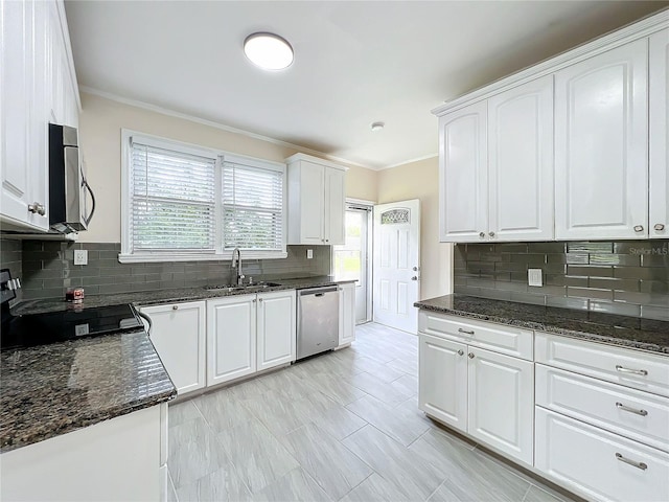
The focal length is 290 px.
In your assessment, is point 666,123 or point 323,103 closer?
point 666,123

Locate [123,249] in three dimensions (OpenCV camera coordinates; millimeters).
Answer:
(-1949, -15, 2641)

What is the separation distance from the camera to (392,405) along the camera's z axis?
96.0 inches

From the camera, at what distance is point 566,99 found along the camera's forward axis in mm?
1742

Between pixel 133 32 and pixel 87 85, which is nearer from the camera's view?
pixel 133 32

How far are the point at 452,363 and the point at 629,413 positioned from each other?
861 mm

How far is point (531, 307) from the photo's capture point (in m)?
2.03

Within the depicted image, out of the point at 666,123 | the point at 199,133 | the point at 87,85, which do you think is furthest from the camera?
the point at 199,133

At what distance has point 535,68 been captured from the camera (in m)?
1.83

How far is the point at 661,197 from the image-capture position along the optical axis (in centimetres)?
146

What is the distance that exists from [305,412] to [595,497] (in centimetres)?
179

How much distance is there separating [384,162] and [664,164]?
3437 millimetres

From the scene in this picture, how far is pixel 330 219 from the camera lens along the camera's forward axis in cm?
390

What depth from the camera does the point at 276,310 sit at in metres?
3.04

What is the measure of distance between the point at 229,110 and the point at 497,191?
2577mm

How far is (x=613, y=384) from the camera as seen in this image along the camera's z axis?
54.5 inches

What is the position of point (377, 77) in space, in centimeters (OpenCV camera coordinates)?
(35, -140, 231)

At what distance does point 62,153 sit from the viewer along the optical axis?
120cm

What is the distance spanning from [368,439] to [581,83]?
2645 millimetres

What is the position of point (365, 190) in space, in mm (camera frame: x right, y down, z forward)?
(522, -1017, 4828)

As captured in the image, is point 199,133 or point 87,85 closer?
point 87,85

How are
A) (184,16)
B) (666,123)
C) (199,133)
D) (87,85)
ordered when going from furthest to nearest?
(199,133), (87,85), (184,16), (666,123)

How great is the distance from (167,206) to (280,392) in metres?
2.14
